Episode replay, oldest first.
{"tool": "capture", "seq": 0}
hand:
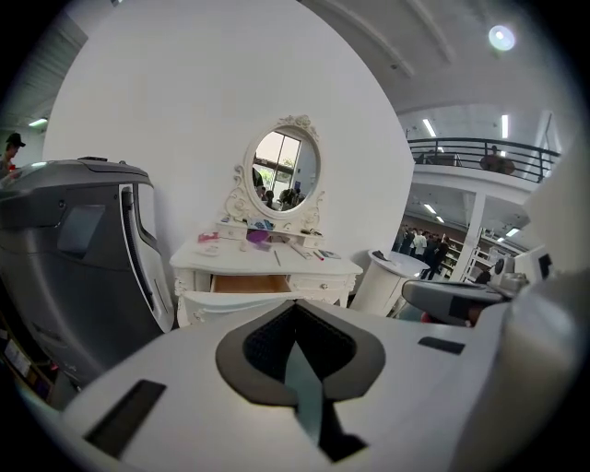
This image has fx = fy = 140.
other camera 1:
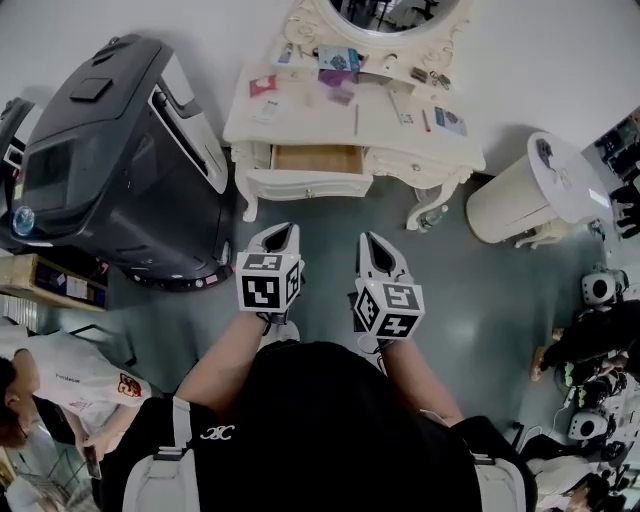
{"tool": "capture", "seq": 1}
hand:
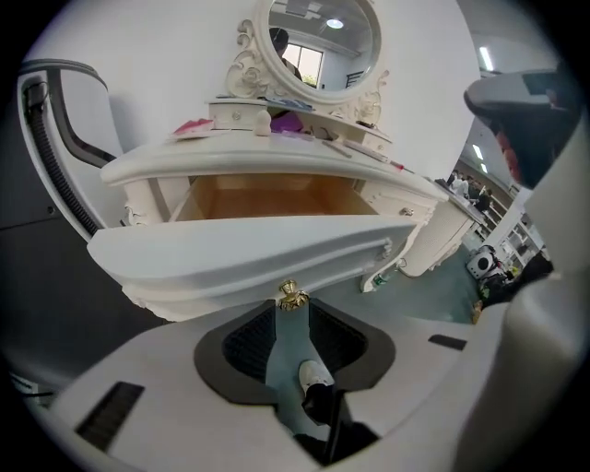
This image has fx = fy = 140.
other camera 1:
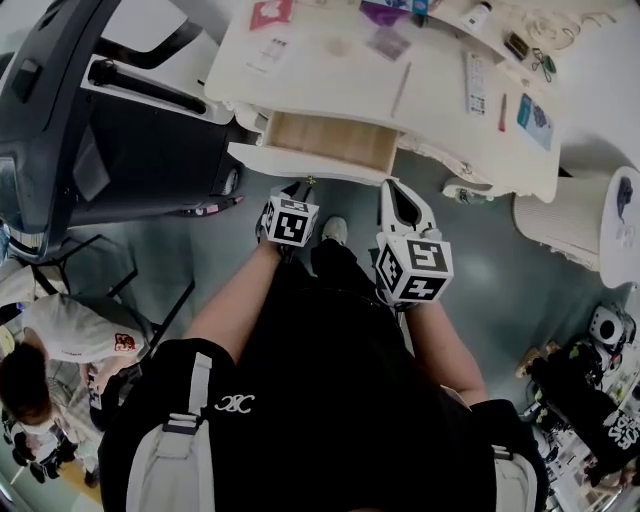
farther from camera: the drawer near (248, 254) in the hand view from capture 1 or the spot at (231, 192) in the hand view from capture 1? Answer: the spot at (231, 192) in the hand view from capture 1
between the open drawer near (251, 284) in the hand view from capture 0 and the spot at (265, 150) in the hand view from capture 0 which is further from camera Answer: the spot at (265, 150) in the hand view from capture 0
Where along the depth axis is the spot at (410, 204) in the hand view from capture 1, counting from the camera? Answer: approx. 0.341 m
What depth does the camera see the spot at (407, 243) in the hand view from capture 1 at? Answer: approx. 0.554 m
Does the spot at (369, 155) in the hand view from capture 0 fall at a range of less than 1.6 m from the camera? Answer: yes
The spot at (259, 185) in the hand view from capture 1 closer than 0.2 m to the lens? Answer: no
